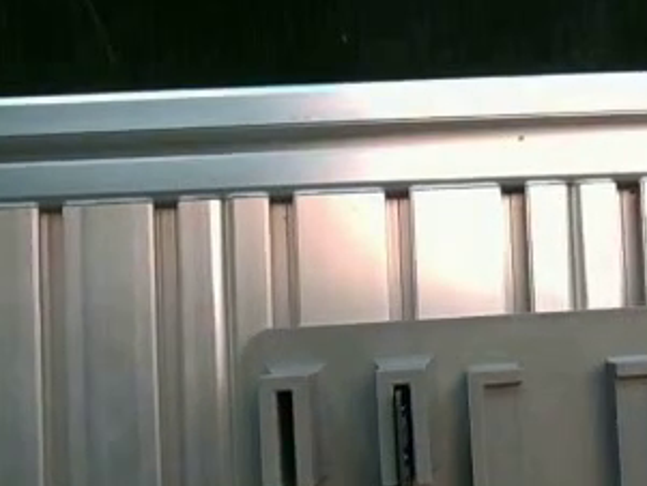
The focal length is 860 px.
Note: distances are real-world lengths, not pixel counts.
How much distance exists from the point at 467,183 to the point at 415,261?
0.03 m

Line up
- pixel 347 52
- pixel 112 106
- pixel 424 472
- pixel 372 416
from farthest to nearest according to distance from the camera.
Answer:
pixel 347 52 → pixel 112 106 → pixel 372 416 → pixel 424 472

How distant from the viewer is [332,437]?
0.28 metres

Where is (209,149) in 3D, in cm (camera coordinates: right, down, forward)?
(-3.8, -3.2, 30.4)

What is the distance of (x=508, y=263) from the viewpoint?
28.7 cm

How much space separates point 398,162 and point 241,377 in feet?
0.30

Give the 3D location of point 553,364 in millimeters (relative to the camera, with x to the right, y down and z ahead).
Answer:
(76, 40, 274)

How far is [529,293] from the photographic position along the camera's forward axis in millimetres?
285

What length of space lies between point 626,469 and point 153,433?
15.7 cm

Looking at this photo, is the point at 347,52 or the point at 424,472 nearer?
the point at 424,472

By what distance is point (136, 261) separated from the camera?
30.1 cm

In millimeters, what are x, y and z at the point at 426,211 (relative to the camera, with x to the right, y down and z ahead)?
(36, -10, 290)

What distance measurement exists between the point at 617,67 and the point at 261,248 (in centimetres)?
93.2

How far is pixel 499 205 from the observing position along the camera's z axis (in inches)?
11.35

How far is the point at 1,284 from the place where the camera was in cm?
30.5

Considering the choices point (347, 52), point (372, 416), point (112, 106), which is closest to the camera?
point (372, 416)

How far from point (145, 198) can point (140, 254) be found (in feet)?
0.06

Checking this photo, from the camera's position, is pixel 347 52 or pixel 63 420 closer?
pixel 63 420

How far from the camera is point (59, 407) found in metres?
0.30

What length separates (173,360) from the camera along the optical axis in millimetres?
296

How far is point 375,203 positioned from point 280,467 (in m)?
0.09

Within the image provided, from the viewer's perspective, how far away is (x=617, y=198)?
28.5 cm

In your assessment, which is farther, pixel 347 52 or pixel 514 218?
pixel 347 52
